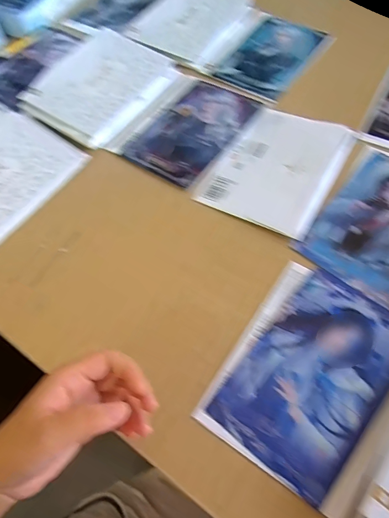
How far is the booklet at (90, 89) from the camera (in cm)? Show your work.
Endpoints: (56, 130), (147, 47)
True size ~ 16.8 cm
Size in the image = sqrt((147 - 56)**2 + (130 - 47)**2) = 123 px
Focal length ~ 380 px
Distance from the camera = focal length * true size / size in the image = 380 * 16.8 / 123 = 51.9 cm
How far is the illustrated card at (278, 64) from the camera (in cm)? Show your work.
Endpoints: (212, 74), (330, 39)
True size ~ 18.2 cm
Size in the image = sqrt((330 - 212)**2 + (74 - 39)**2) = 123 px
Distance from the camera = focal length * true size / size in the image = 380 * 18.2 / 123 = 56.2 cm
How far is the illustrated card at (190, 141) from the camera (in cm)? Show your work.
Endpoints: (121, 154), (261, 104)
True size ~ 19.1 cm
Size in the image = sqrt((261 - 121)**2 + (154 - 104)**2) = 149 px
Distance from the camera = focal length * true size / size in the image = 380 * 19.1 / 149 = 48.7 cm
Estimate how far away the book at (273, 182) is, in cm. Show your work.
Endpoints: (303, 117), (249, 222)
True size ~ 13.7 cm
Size in the image = sqrt((303 - 249)**2 + (222 - 117)**2) = 118 px
Distance from the camera = focal length * true size / size in the image = 380 * 13.7 / 118 = 44.1 cm
